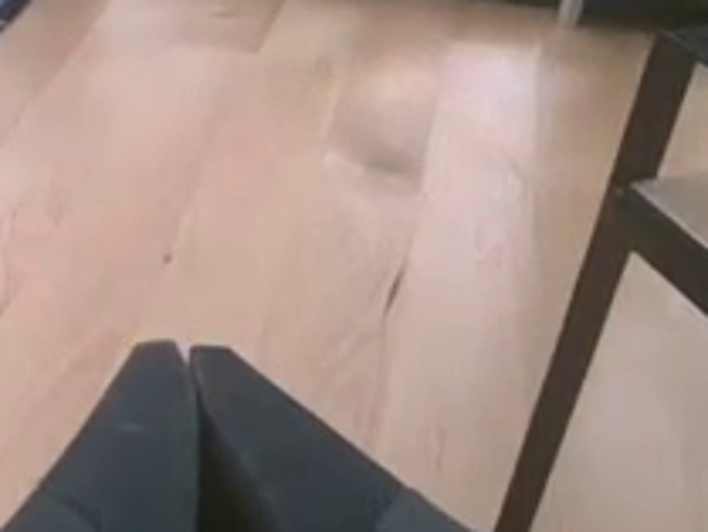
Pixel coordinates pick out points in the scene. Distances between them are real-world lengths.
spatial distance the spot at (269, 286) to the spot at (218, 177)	8 cm.
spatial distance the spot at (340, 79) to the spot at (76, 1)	17 cm.
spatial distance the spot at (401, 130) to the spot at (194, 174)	11 cm.
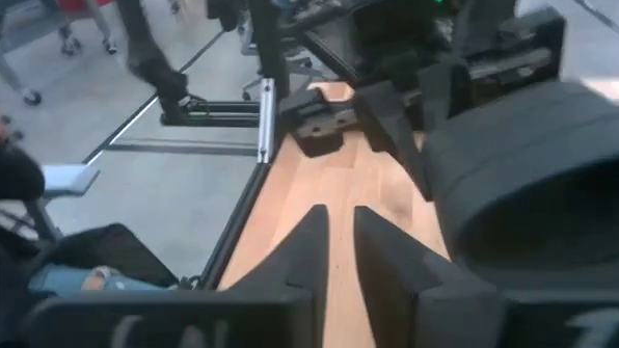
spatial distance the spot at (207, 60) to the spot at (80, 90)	126 cm.
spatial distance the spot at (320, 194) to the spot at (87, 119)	300 cm.
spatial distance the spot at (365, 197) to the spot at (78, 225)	192 cm.
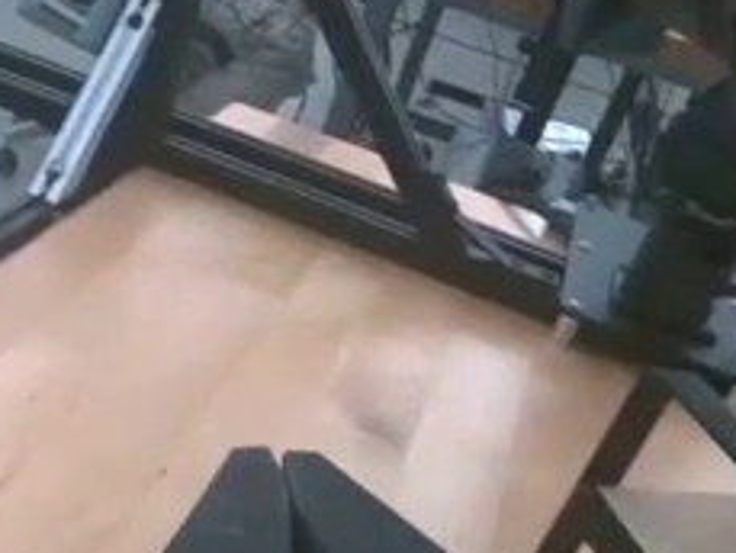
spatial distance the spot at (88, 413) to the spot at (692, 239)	38 cm.
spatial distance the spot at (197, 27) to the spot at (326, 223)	16 cm.
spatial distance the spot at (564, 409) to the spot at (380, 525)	53 cm.
